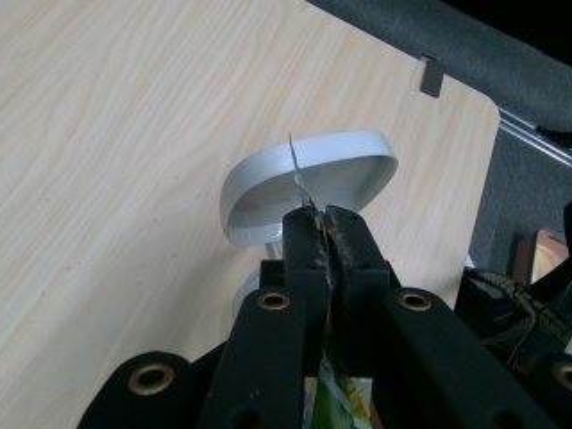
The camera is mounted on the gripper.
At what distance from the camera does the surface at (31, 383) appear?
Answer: 9.7in
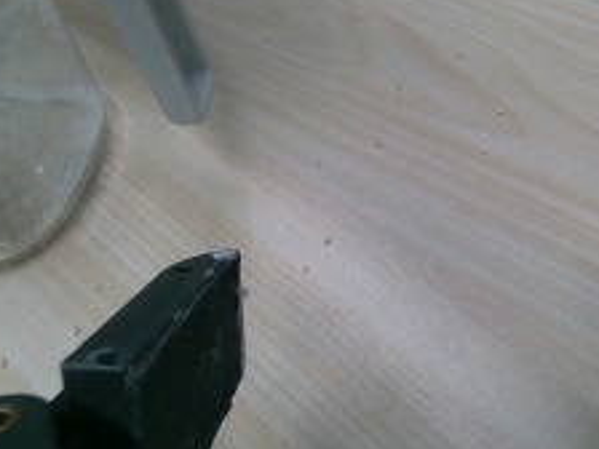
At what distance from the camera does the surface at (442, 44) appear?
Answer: 7.4in
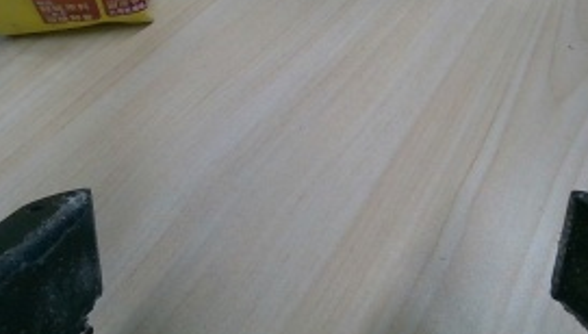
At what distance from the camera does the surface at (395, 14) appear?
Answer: 7.0in
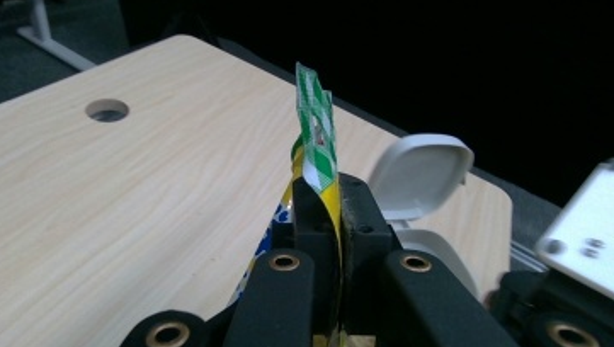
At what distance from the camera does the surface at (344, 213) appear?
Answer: 3.6in
